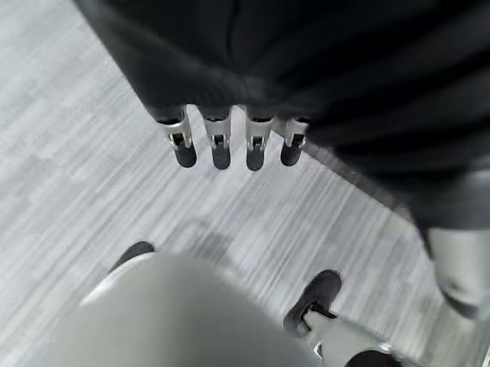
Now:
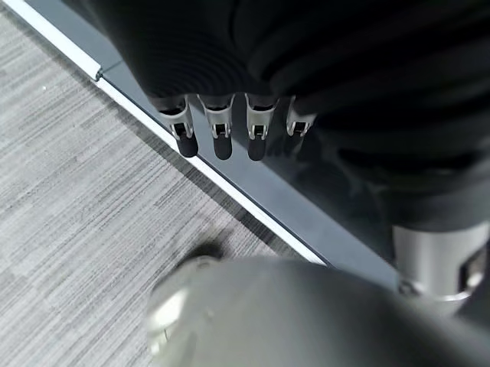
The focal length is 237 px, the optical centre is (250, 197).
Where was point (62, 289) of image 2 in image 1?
[85, 166]
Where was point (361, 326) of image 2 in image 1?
on the gripper
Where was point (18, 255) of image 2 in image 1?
[38, 139]
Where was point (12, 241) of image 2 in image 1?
[29, 127]
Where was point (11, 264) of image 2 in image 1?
[32, 147]
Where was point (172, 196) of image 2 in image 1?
hidden
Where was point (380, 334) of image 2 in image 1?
on the gripper
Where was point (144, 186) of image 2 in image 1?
hidden
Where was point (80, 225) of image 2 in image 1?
[91, 110]
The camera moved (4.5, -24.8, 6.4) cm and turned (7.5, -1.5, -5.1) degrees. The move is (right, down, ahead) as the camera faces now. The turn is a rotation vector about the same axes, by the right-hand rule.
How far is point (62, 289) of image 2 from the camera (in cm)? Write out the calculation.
Same point in image 1: (85, 166)
Lens distortion: small
Without the rotation = (85, 166) rotated by (-7.5, 1.5, 5.1) degrees = (98, 184)
Shift in y = 184 - 289 = -105 px
Pixels from centre = 184 - 197 = -13 px
Depth = (focal length × move down - pixels from centre × move ahead) / shift = (237 × (-24.8) - (-13) × 6.4) / (-105) = (-5877.6 - (-83.2)) / (-105) = -5794.4 / (-105) = 55.2 cm
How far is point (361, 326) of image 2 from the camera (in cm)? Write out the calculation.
Same point in image 1: it moves with the camera, so can't triangulate
Depth ≈ 7.1 cm
